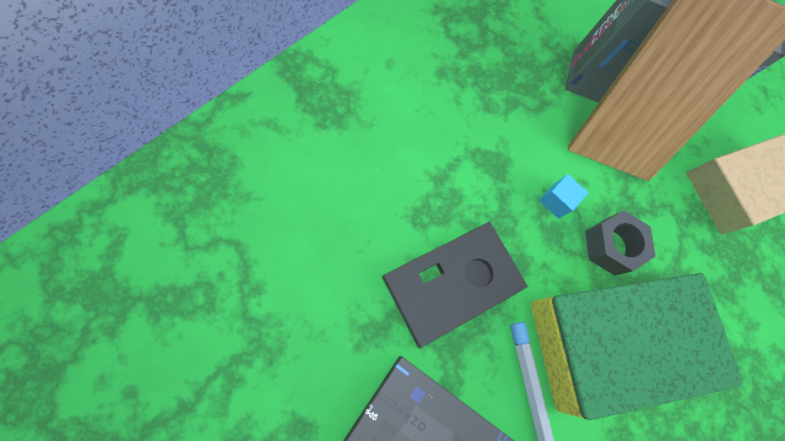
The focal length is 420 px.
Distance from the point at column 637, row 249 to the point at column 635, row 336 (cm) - 7.2 centimetres
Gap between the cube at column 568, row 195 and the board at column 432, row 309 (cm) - 4.8 centimetres
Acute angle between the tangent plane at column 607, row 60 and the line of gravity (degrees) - 0°
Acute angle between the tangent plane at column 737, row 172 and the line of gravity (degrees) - 90°
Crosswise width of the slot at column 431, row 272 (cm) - 0.8 centimetres
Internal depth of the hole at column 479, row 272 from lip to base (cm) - 0.7 centimetres
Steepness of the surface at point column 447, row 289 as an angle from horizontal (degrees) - 0°
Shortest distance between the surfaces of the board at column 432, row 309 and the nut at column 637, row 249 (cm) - 5.8 centimetres
